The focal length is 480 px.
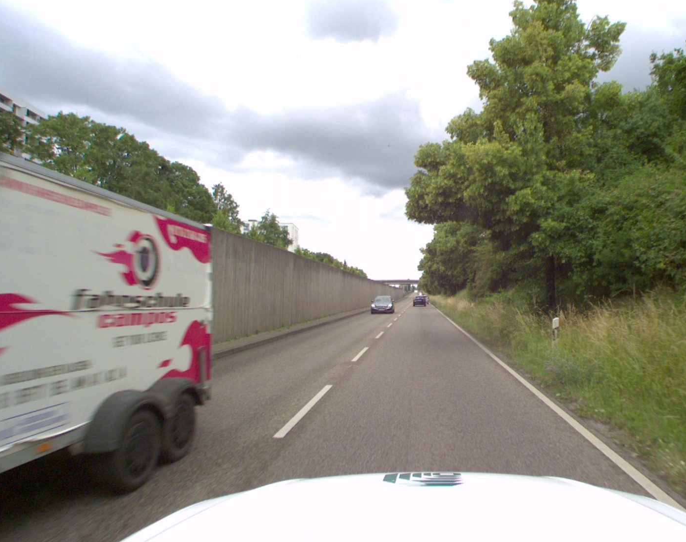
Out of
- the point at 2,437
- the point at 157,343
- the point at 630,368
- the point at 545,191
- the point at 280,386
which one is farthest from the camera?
the point at 545,191

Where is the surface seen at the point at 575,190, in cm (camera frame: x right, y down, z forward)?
(625, -213, 1201)

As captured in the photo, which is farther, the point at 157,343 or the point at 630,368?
the point at 630,368

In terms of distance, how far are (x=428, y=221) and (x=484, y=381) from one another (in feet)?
30.6

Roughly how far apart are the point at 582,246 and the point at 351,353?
6655mm

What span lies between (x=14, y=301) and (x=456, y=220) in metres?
13.7

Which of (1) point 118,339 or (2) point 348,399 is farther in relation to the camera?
(2) point 348,399

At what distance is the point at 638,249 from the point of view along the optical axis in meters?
9.71

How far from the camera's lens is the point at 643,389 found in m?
5.67

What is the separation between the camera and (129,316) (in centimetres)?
447

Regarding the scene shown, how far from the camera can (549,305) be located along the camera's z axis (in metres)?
14.4

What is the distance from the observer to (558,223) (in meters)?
11.9

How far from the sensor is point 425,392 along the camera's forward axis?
7.26m

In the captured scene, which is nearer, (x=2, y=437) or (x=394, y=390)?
(x=2, y=437)

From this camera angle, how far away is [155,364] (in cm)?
480

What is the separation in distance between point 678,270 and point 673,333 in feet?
10.2

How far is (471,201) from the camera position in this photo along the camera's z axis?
1295 cm

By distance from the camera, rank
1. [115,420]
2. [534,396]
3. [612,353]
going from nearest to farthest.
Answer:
1. [115,420]
2. [612,353]
3. [534,396]

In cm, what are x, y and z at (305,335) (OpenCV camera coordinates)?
(-130, 252, 1919)

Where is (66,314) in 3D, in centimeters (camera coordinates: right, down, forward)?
(-192, 31, 374)

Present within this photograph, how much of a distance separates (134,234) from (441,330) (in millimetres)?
16605

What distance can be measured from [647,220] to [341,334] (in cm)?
1186

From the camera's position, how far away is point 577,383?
7047 mm
